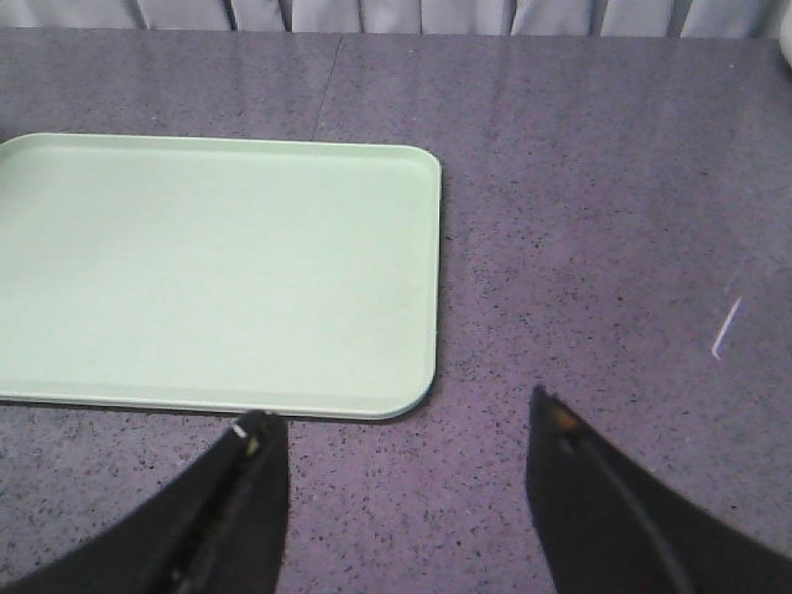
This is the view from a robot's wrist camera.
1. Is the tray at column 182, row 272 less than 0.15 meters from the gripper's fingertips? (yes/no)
no
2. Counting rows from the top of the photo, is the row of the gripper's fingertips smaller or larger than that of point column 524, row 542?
smaller
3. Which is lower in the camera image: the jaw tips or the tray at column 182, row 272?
the jaw tips
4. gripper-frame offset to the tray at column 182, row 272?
left: 0.147 meters, down: 0.068 meters, forward: 0.292 meters
